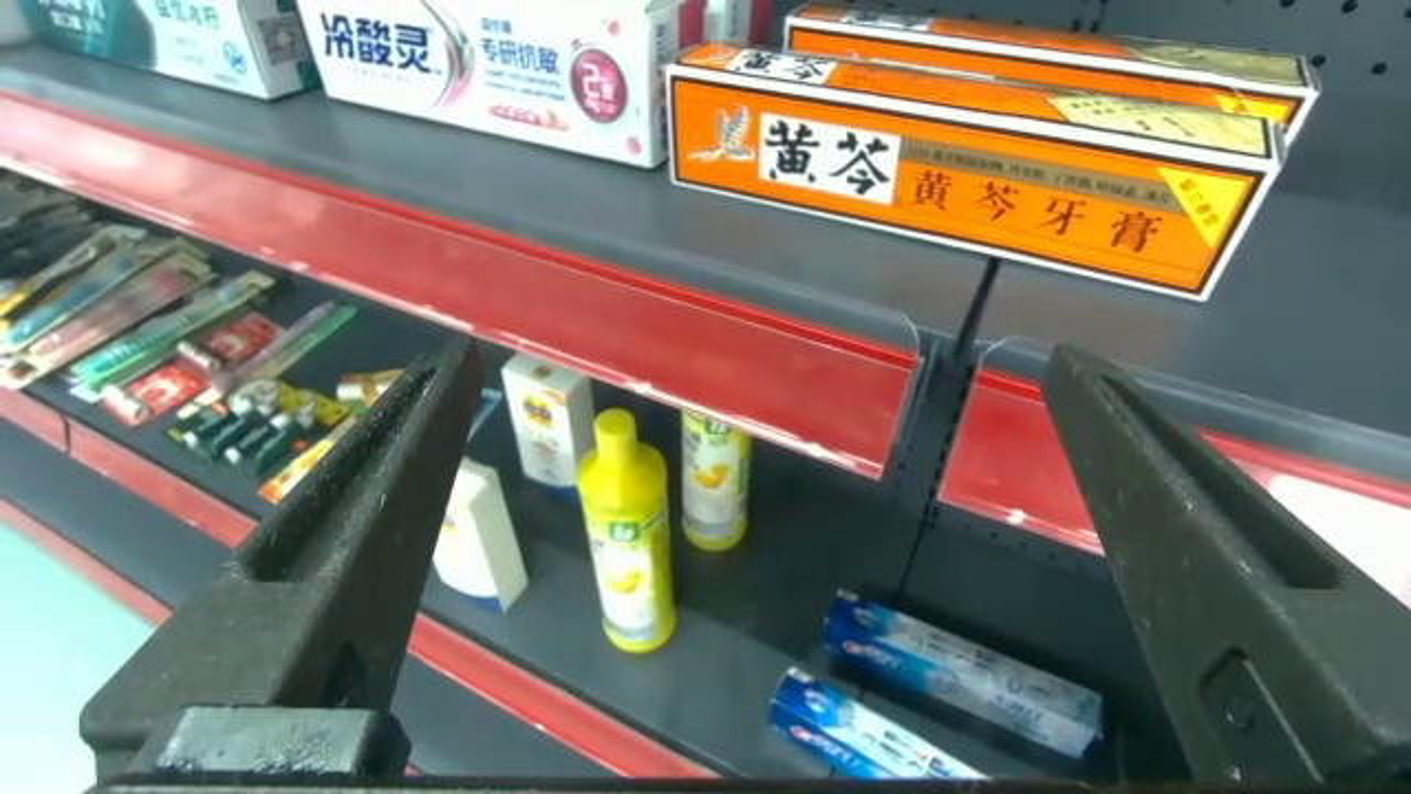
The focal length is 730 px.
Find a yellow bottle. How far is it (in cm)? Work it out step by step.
Location: (625, 466)
Endpoints: (589, 535), (668, 525)
Span in pixels = √((668 − 589)² + (535 − 525)²) = 80 px
Physical span ≈ 5.3 cm
Distance = focal length × physical span ÷ span in pixels = 730 × 5.3 ÷ 80 = 48.4 cm
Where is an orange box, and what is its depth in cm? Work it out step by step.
Location: (1099, 186)
Endpoints: (672, 116), (1252, 212)
Span in pixels = √((1252 − 672)² + (212 − 116)²) = 588 px
Physical span ≈ 18.9 cm
Distance = focal length × physical span ÷ span in pixels = 730 × 18.9 ÷ 588 = 23.5 cm
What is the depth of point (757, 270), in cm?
24.0
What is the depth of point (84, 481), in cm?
108.0
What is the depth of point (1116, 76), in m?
0.26
